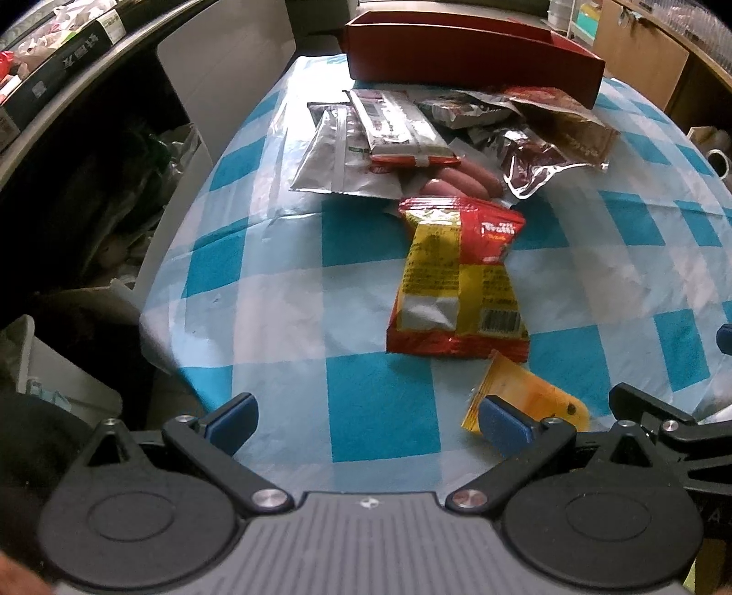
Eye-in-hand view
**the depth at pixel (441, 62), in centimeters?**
27.0 centimeters.

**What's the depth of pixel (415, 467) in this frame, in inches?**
Its depth is about 6.1 inches.

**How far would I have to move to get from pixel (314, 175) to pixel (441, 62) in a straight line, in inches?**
The distance is about 8.4 inches.

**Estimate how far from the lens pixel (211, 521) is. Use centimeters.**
Approximately 5.1 centimeters.

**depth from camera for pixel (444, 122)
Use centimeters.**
About 23.4 centimeters.

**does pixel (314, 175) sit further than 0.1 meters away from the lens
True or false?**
true

